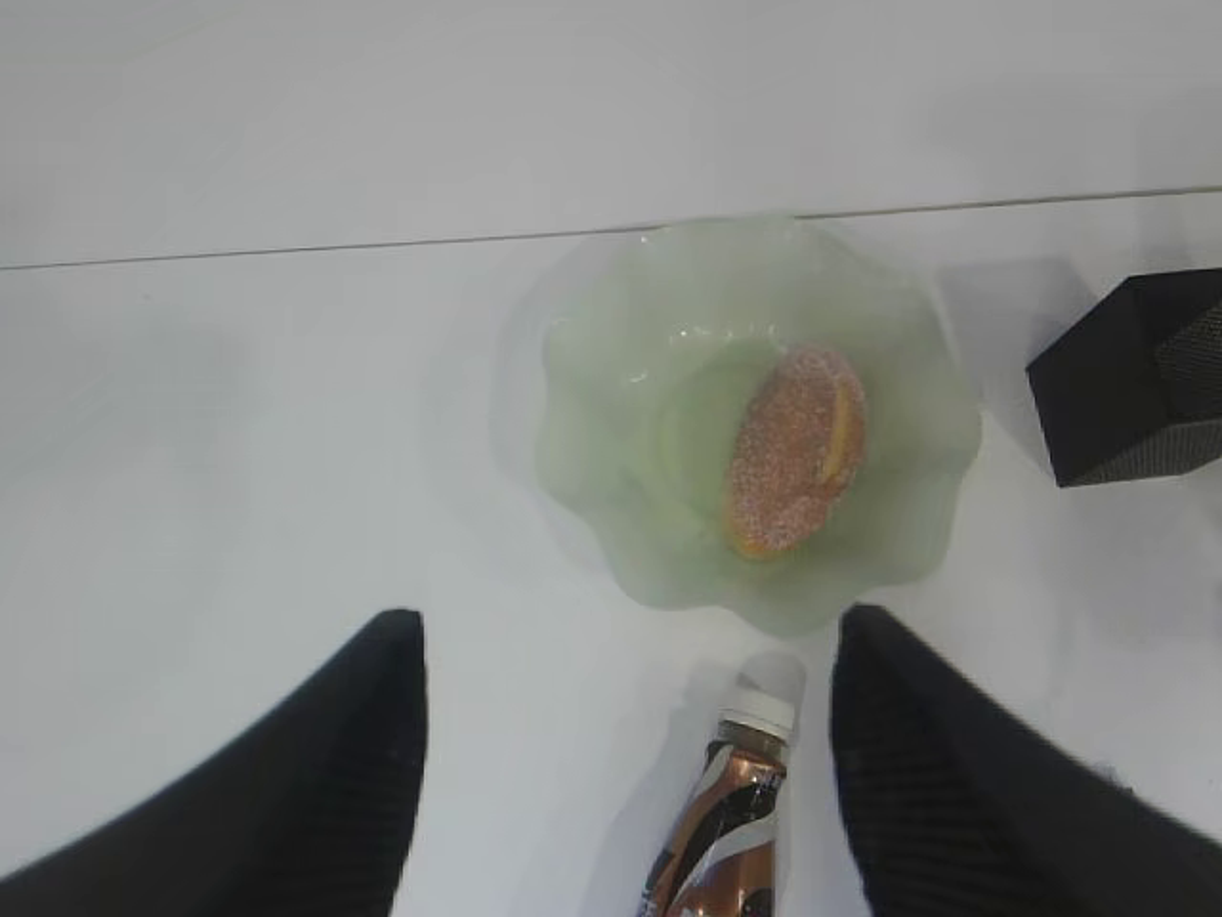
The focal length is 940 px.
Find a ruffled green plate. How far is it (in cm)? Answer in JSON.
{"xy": [659, 354], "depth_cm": 51.9}
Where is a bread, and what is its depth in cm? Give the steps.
Position in the image: (799, 447)
Endpoints: (744, 555), (842, 358)
Size in the image = sqrt((842 - 744)**2 + (555 - 358)**2) = 220 px
Actual size ~ 11.2 cm
Depth = focal length * actual size / size in the image = 940 * 11.2 / 220 = 47.9 cm
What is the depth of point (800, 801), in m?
0.457
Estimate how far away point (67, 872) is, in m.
0.066
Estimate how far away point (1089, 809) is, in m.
0.075
